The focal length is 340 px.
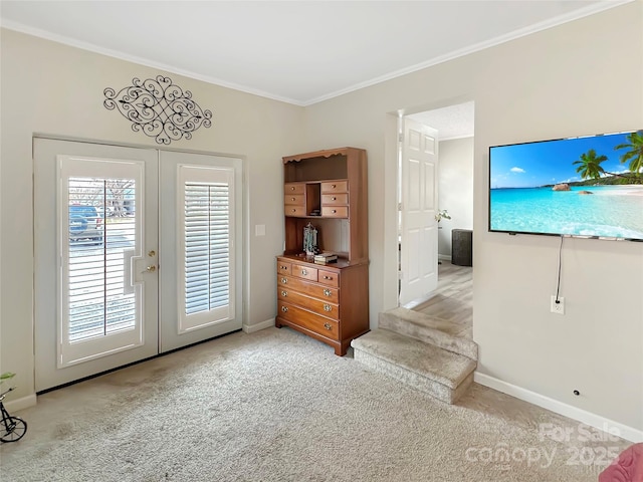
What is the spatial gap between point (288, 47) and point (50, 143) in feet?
6.53

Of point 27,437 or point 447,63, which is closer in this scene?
point 27,437

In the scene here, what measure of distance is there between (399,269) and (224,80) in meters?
2.72

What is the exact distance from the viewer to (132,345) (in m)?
3.12

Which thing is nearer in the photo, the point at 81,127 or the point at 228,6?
the point at 228,6

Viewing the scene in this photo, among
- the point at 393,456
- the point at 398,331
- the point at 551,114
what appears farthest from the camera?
the point at 398,331

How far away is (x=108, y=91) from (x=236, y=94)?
124 centimetres

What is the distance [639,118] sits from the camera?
205 centimetres

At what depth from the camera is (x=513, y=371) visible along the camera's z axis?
2645 mm

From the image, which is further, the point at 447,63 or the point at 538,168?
the point at 447,63

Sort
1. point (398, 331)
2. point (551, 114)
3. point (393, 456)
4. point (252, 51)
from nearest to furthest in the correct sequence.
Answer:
1. point (393, 456)
2. point (551, 114)
3. point (252, 51)
4. point (398, 331)

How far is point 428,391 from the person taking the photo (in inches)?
104

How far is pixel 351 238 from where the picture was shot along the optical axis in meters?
3.46

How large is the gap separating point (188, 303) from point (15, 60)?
233cm

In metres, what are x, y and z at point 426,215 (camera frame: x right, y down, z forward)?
(1.34, -0.33, 4.36)

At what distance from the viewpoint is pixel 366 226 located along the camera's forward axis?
363 cm

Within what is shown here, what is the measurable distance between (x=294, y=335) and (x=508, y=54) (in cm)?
326

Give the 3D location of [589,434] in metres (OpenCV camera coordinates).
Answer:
(1.72, 1.24, 2.20)

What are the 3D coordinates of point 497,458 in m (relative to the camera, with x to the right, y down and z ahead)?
(1.03, 1.27, 2.00)

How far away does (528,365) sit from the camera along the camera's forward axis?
8.43 feet

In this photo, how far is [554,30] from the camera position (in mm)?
2350

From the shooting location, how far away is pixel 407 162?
3.86 metres

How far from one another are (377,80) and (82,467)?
12.3 ft
